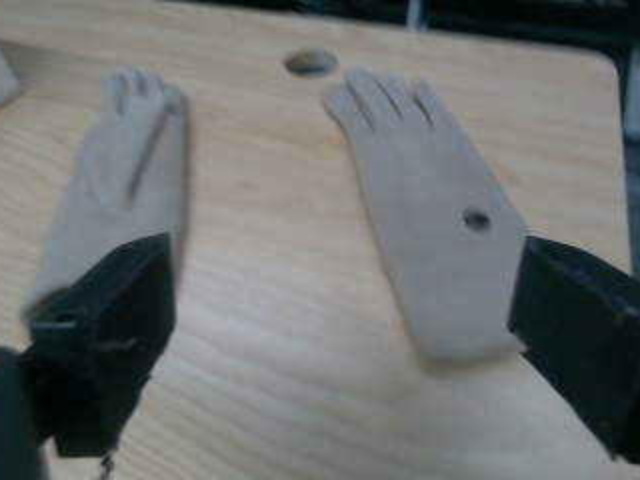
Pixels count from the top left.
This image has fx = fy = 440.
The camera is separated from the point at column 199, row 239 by 10.5 in.
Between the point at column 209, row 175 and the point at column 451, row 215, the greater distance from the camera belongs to the point at column 209, row 175.
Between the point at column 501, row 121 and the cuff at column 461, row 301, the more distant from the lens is the point at column 501, row 121.
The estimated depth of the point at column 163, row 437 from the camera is 7.6 in.
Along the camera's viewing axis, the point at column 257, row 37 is 17.1 in out.
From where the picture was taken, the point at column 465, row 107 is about 13.6 in away.
